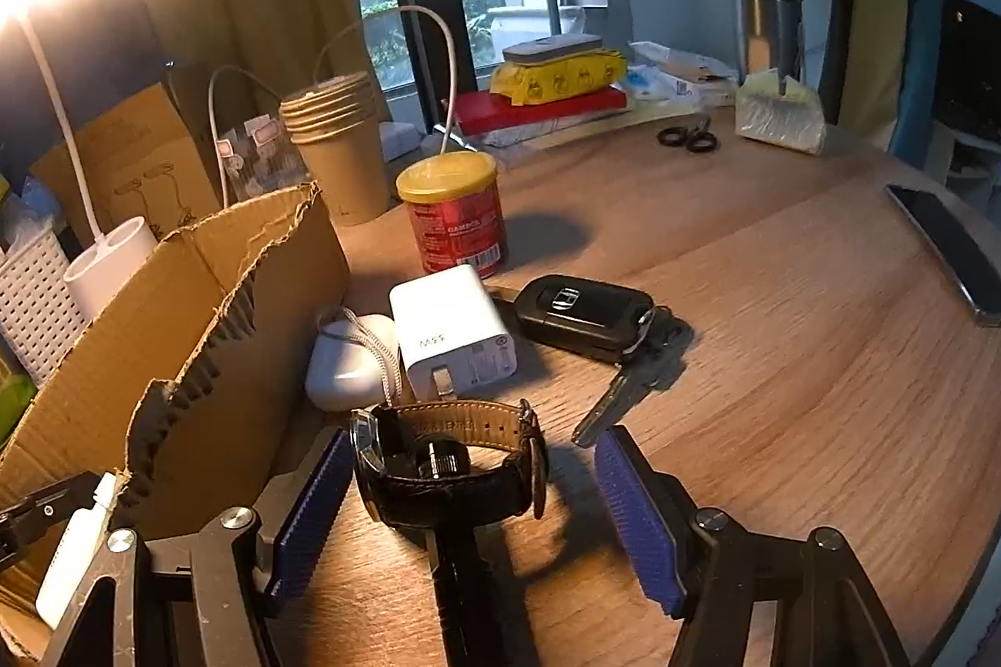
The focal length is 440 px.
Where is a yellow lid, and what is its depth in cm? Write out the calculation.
Location: (448, 175)
Endpoints: (397, 189), (496, 164)
Apparent span = sqrt((496 - 397)^2 + (189 - 164)^2) = 102 px
True span: about 5.6 cm
Distance from the camera = focal length * true span / apparent span = 440 * 5.6 / 102 = 24.2 cm
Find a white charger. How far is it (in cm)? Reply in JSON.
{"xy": [451, 331], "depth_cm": 18.5}
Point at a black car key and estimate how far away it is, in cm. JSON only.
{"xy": [586, 309], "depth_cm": 19.0}
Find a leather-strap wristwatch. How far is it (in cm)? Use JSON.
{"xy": [451, 464], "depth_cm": 14.5}
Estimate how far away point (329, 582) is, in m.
0.133
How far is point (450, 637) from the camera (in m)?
0.100
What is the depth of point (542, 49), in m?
0.366
